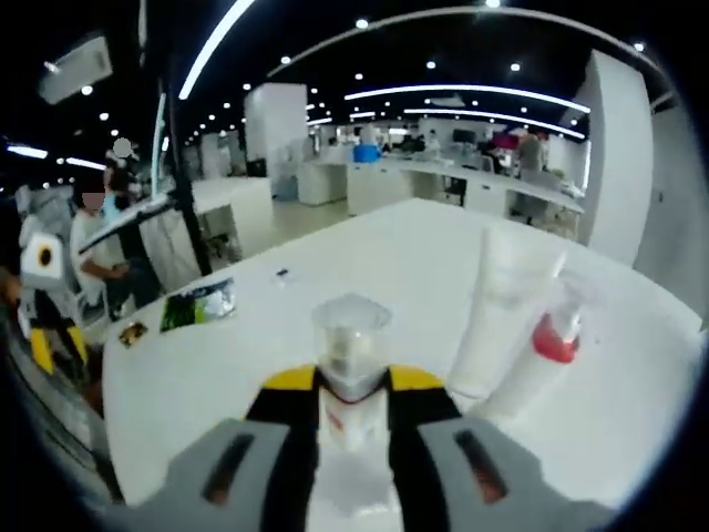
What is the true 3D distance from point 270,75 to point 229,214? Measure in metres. The distance is about 3.45 m.
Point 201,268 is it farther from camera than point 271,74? No
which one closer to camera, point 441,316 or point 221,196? It looks like point 441,316 is nearer.
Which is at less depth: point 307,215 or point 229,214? Point 229,214 is nearer the lens.
